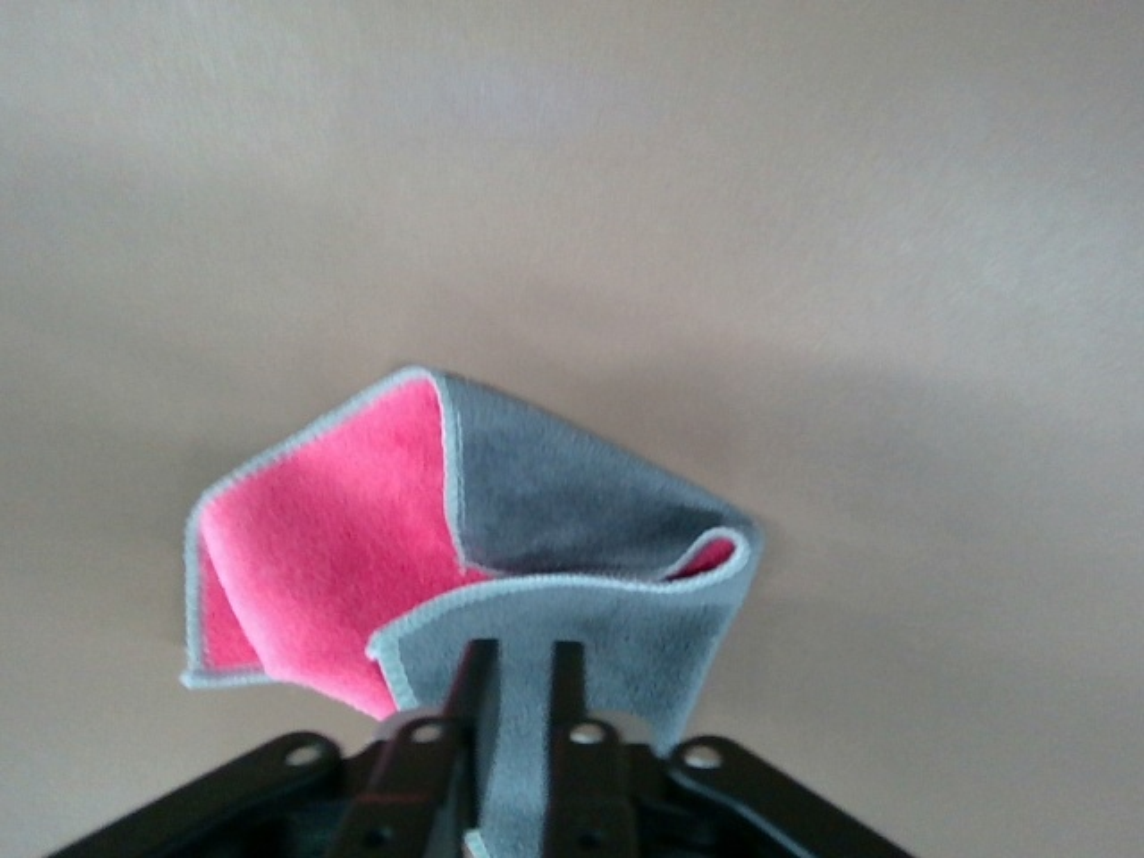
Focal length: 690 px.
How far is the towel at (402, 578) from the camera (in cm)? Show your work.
True size ≈ 17.5 cm
Opposite edges: (214, 484), (684, 719)
Apparent size = √((684 - 214)² + (719 - 484)²) = 525 px
Distance = focal length · true size / apparent size = 690 · 17.5 / 525 = 23.0 cm
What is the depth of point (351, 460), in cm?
22.7
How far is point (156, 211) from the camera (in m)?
0.208
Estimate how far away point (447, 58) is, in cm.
19.7
